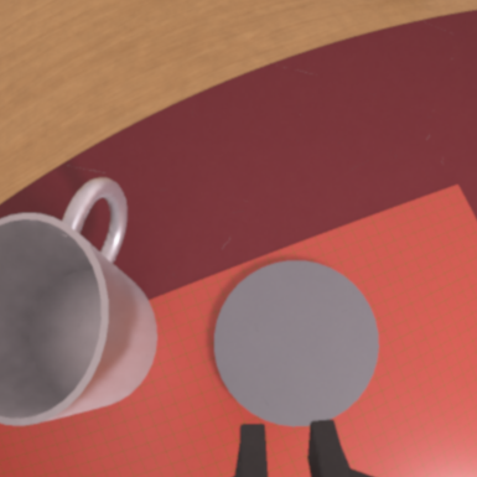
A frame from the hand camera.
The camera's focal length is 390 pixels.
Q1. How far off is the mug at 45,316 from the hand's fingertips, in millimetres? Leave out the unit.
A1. 181

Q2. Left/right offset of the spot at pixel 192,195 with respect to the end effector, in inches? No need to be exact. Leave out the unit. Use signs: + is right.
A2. -2

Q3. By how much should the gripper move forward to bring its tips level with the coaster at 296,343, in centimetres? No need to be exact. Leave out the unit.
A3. 11

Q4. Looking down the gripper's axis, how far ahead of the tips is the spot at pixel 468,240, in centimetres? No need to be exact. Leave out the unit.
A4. 15

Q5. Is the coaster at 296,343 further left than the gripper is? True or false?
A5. False

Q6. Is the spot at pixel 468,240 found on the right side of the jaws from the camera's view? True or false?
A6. True

